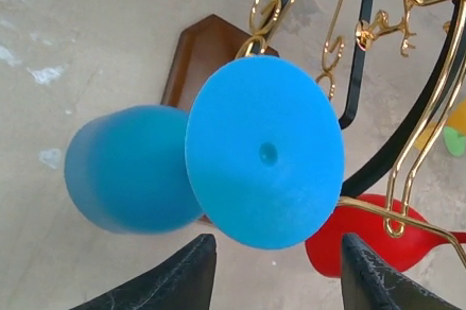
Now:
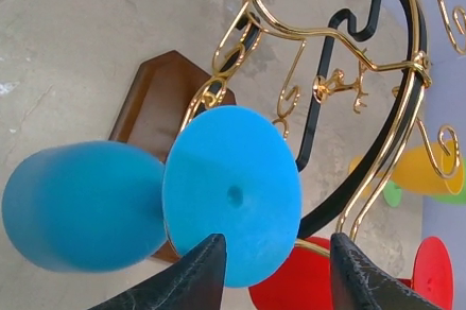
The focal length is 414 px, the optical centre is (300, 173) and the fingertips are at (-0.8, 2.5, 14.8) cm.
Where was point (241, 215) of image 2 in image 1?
[276, 173]
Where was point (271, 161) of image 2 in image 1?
[305, 115]
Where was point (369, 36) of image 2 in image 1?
out of view
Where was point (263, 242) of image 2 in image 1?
[303, 200]
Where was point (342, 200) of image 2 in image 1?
[392, 153]
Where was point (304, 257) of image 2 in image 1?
[359, 215]
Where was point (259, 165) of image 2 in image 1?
[292, 119]
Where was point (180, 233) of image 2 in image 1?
[210, 199]
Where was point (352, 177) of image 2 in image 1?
[402, 128]
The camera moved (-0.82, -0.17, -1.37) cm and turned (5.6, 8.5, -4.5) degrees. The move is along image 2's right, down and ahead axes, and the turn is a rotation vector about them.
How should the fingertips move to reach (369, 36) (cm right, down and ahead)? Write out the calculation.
Match in image 1: out of view, so can't triangulate
Depth ≈ 31.5 cm
Right of the camera = (x - centre x) · depth / focal length = (369 - 300) · 31.5 / 414 = 5.2 cm
Down from the camera = (y - centre y) · depth / focal length = (36 - 173) · 31.5 / 414 = -10.4 cm
Offset = (right, down, depth) - fingertips = (5.2, -10.4, 31.5) - (-0.8, 2.5, 14.8) = (6.0, -12.9, 16.7) cm
Between the fingers? no
